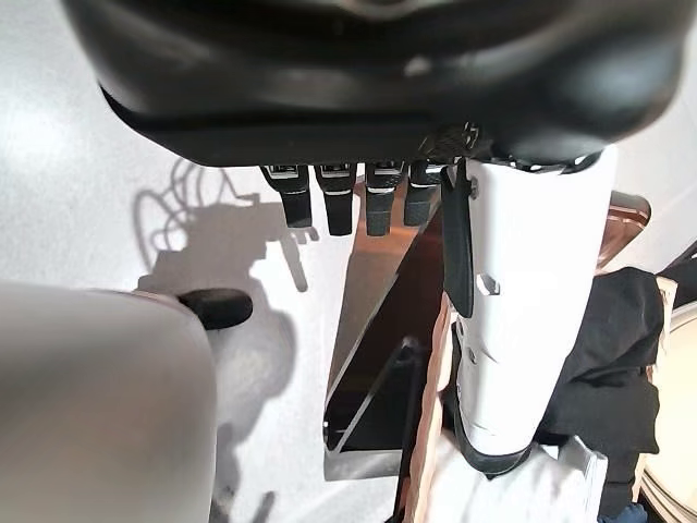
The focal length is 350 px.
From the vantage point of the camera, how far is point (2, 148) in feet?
1.396

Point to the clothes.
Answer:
[610, 349]
